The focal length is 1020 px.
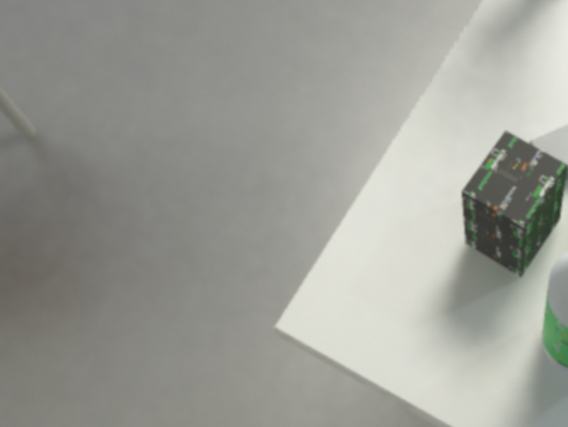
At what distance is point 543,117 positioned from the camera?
3.439 feet

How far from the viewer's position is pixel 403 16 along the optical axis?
2053 mm

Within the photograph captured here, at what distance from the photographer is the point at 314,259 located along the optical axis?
1.873 metres

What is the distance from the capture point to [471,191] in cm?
89.5

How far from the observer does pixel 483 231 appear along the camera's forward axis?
3.100ft

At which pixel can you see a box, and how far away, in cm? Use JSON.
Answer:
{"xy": [514, 202], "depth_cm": 88.3}

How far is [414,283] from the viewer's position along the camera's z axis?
3.288ft

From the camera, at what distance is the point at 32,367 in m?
1.893
